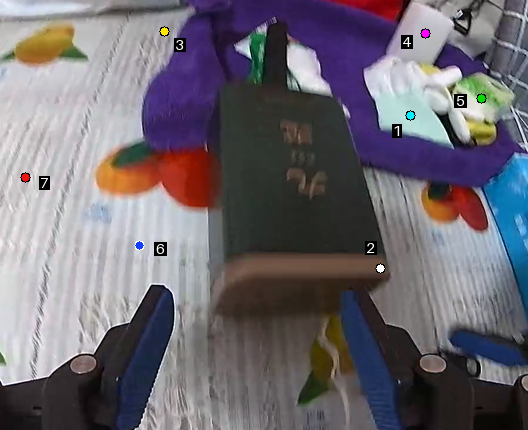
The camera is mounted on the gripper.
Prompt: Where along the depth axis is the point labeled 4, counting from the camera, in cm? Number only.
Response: 33.9

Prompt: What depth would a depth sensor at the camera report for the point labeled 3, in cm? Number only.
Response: 30.7

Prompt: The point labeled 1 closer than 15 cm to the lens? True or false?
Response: false

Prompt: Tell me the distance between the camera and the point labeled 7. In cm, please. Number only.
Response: 19.9

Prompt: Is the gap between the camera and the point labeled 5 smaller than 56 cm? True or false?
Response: true

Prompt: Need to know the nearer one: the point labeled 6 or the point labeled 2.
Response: point labeled 2

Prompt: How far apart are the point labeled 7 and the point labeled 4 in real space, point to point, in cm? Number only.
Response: 40.5

